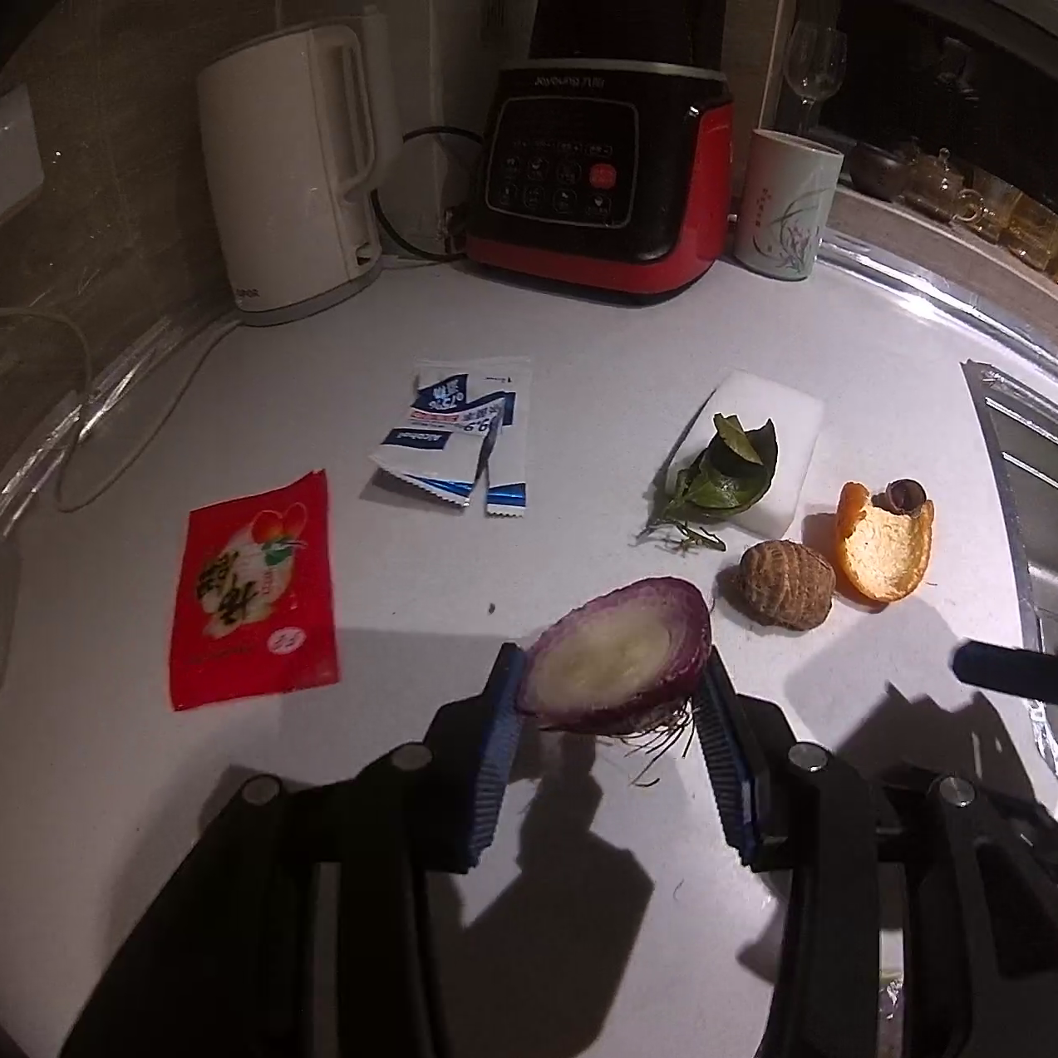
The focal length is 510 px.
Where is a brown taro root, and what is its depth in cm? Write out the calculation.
Position in the image: (786, 595)
Edges: (773, 626), (790, 540)
Size in pixels = sqrt((790 - 773)^2 + (626 - 540)^2) = 88 px
True size: about 3.5 cm
Distance = focal length * true size / size in pixels = 510 * 3.5 / 88 = 20.3 cm
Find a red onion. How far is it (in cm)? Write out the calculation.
Position in the image: (616, 657)
Edges: (520, 706), (711, 626)
Size in pixels = sqrt((711 - 520)^2 + (706 - 626)^2) = 207 px
True size: about 4.6 cm
Distance = focal length * true size / size in pixels = 510 * 4.6 / 207 = 11.3 cm
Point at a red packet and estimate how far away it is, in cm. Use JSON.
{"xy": [254, 595], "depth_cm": 19.4}
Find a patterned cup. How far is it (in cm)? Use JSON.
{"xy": [786, 209], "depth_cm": 36.0}
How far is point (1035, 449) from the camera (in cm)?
40.0
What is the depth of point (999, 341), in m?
0.423
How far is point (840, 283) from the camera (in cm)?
44.1
